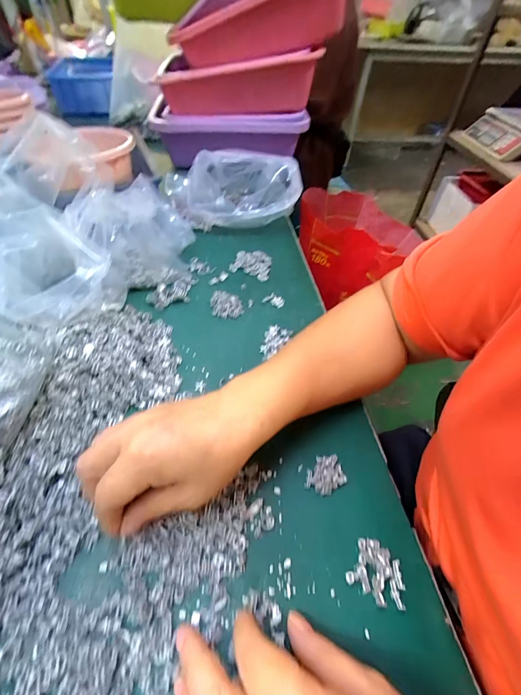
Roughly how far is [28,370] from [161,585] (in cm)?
18.9

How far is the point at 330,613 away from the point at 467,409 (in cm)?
15.7

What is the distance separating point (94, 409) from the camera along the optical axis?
276 millimetres

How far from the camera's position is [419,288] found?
0.776ft

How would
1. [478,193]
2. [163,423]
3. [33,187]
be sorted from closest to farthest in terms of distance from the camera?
[163,423], [33,187], [478,193]

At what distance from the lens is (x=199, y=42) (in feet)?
1.55

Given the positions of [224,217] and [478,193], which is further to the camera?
[478,193]

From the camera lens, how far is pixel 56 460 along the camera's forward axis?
245mm

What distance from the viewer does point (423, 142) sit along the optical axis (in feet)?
6.22

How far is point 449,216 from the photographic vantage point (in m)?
1.20

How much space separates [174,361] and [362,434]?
194 millimetres

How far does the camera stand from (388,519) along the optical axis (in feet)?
0.77

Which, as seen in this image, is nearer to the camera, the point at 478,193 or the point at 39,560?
the point at 39,560

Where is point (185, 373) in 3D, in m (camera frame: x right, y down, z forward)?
(-0.076, 0.026, 0.321)

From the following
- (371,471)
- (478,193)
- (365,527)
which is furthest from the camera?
(478,193)

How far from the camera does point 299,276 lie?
433mm

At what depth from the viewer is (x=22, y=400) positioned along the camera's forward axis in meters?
0.23

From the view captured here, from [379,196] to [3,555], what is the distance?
209.0 cm

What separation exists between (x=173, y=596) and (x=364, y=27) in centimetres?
167.2

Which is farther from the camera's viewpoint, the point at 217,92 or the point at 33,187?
the point at 217,92

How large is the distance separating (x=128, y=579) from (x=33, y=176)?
0.43 metres

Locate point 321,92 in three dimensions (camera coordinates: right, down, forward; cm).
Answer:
(12.2, -50.6, 63.1)

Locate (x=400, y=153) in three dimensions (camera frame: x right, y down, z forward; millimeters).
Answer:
(834, -1159, 1897)
